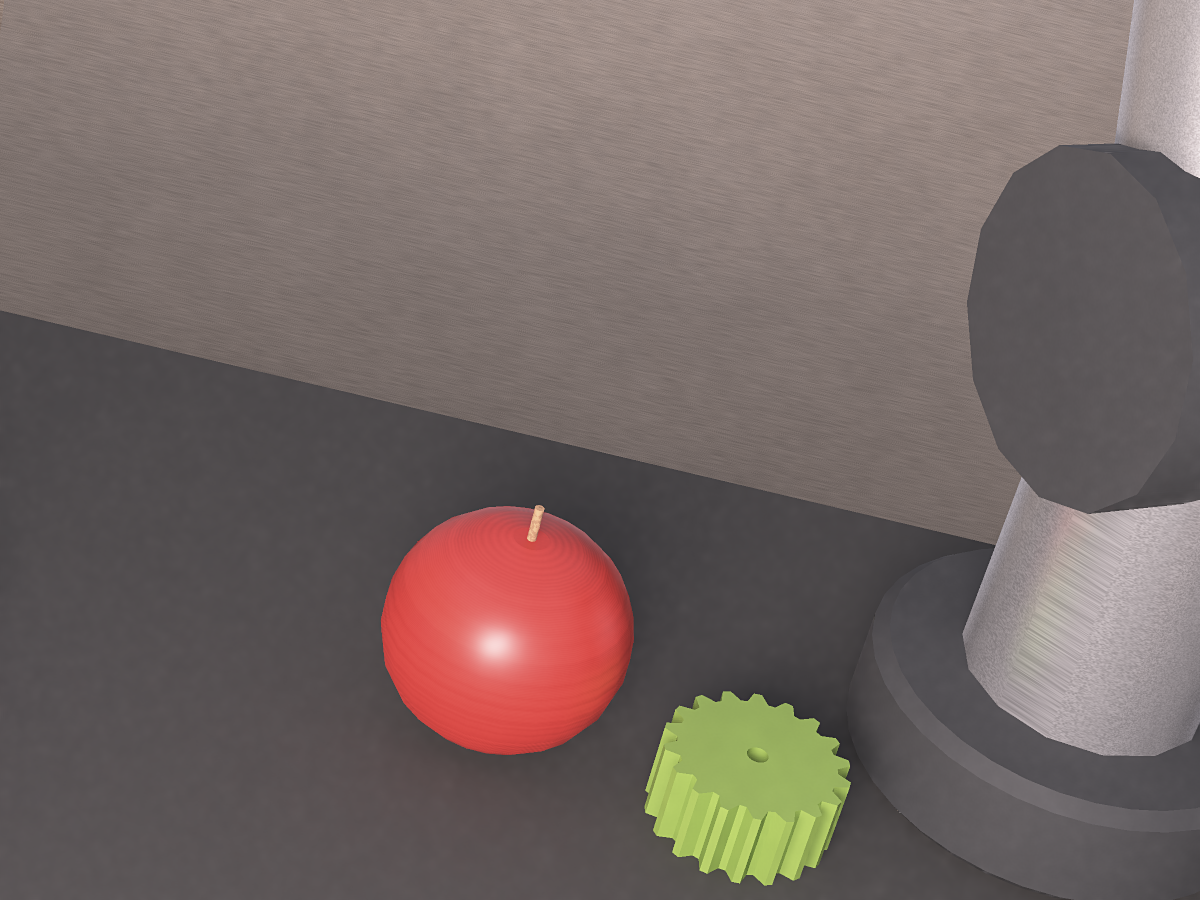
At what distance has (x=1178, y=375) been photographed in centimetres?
68.1

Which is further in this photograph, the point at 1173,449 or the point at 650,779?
the point at 650,779

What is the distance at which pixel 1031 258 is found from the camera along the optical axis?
729 mm

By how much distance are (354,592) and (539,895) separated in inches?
4.92

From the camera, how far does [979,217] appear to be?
192.9 cm

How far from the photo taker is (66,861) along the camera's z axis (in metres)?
0.70

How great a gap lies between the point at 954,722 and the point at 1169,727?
0.06 m

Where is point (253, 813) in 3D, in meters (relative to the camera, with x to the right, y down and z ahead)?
(-0.089, 0.093, 0.734)

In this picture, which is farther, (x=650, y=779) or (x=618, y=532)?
(x=618, y=532)

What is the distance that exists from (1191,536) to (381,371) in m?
1.34

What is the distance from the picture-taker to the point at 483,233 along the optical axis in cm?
196.8

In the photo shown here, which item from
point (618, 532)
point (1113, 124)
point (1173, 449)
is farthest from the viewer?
point (1113, 124)

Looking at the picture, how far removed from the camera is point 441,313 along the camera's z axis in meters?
2.01

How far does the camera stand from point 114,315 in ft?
6.66

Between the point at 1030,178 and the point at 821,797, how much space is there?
17.1 cm

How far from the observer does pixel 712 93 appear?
1.90 m

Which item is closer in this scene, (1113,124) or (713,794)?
(713,794)

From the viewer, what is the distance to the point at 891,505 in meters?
2.06

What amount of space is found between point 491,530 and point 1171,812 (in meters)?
0.20

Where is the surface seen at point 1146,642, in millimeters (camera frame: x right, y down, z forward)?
(144, 51, 754)

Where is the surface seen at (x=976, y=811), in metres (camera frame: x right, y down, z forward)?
(0.101, 0.097, 0.767)

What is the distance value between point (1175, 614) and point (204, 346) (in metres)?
1.36

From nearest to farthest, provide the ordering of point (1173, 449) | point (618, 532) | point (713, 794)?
point (1173, 449)
point (713, 794)
point (618, 532)
